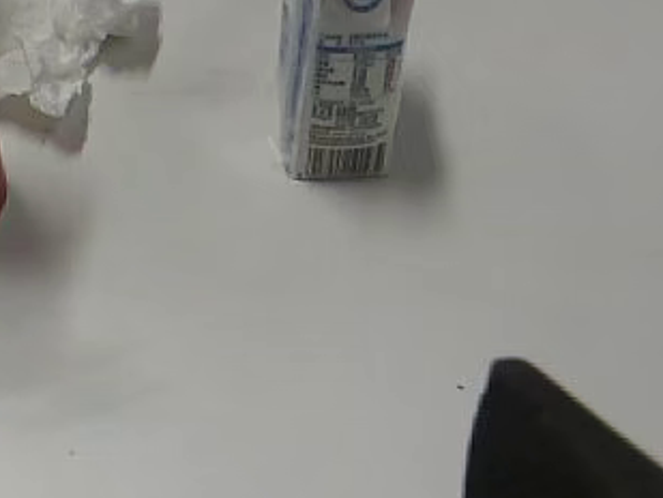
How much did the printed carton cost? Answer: I can't tell the price of the carton from the photo.
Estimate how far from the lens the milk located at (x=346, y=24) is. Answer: 355 mm.
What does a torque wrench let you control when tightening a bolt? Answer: The torque applied to the bolt
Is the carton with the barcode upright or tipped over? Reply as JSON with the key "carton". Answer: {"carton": "upright"}
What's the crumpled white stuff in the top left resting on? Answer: It's resting on the white surface.
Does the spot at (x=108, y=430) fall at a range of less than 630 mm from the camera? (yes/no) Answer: Yes.
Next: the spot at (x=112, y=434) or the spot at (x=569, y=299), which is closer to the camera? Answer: I'd say the spot at (x=112, y=434).
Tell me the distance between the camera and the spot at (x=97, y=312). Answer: I'd say 373 mm.
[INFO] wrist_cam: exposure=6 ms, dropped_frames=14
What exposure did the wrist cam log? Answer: 6 ms
